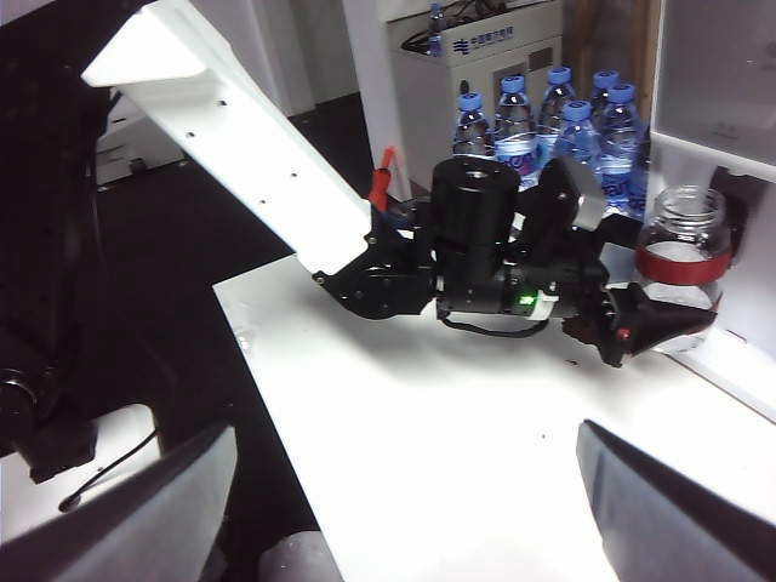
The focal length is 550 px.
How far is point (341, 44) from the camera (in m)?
3.581
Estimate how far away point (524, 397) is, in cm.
53.4
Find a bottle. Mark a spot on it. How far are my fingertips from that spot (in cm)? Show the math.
Where the fingertips would meet: pixel (343, 504), depth: about 9.6 cm
Bottle: pixel (515, 127), depth: about 84.0 cm
Ahead = object depth - fingertip depth = 84.0 - 9.6 = 74.4 cm
Right of the fingertips: about 19.3 cm
Down from the fingertips: about -28.3 cm
Straight-line distance = sqrt(ahead^2 + right^2 + down^2) = sqrt(74.4^2 + 19.3^2 + (-28.3)^2) = 81.9 cm
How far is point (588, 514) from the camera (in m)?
0.431
